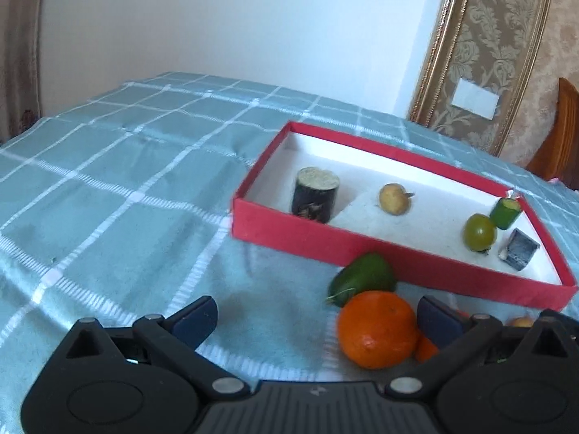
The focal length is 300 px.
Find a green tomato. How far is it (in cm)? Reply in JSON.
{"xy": [480, 232], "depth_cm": 25.5}
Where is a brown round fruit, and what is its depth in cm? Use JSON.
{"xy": [393, 199], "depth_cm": 26.8}
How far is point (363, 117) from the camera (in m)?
0.548
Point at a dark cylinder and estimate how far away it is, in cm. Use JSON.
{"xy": [315, 194], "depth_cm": 22.4}
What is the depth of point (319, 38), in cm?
73.7
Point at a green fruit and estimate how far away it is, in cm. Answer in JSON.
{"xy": [364, 278], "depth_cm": 17.4}
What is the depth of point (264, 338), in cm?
15.4
